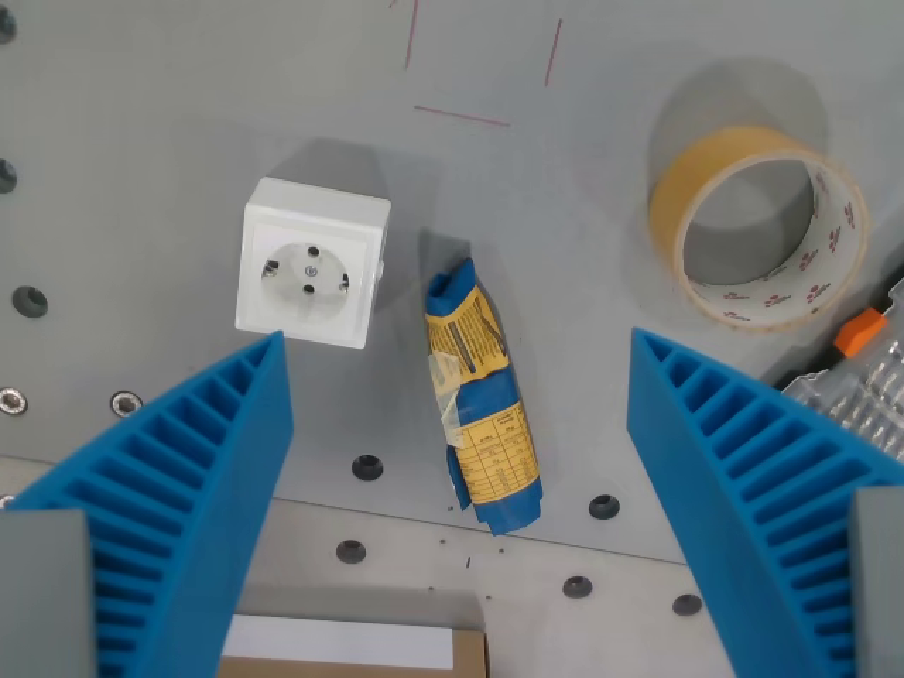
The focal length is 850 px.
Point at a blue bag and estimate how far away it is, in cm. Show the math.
Position in the image: (483, 417)
Edge pixels: (448, 270), (508, 532)
Size in pixels = √((508 - 448)² + (532 - 270)²) = 269 px
Real size ≈ 15.0 cm
Depth = focal length × real size / size in pixels = 850 × 15.0 / 269 = 47.4 cm
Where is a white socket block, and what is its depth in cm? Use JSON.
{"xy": [312, 260], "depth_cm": 39.8}
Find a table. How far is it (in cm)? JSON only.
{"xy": [143, 126], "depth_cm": 40.1}
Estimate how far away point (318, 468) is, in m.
0.49
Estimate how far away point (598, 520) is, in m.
0.51
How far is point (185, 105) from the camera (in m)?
0.40
